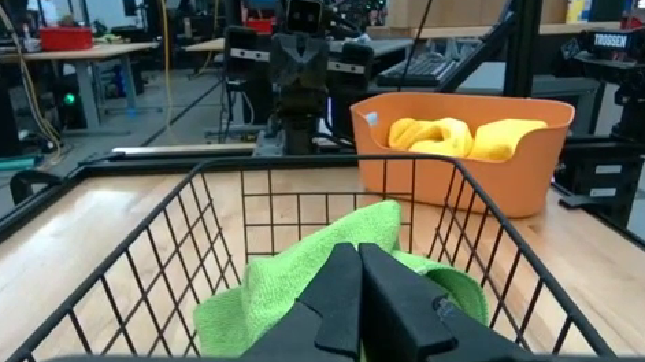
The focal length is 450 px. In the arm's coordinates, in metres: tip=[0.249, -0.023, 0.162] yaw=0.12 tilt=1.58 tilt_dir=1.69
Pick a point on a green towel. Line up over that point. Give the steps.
Green towel: pixel (256, 306)
Where the gripper would land: below the picture
Error right in the picture ≈ -0.047 m
Error up in the picture ≈ 0.113 m
Picture right, in the arm's axes = (cos(yaw), sin(yaw)) = (cos(0.12), sin(0.12)) = (0.993, 0.120)
Picture up, in the arm's axes = (-sin(yaw), cos(yaw)) = (-0.120, 0.993)
Move = error right × picture right + error up × picture up = -0.047 × (0.993, 0.120) + 0.113 × (-0.120, 0.993) = (-0.060, 0.107) m
Target = tip + move = (0.249, -0.023) + (-0.060, 0.107) = (0.189, 0.084) m
Distance to move = √((-0.060)² + 0.107²) = 0.123 m
Lined up before moving (within 0.02 m)? 0.123 ≥ 0.02, so no
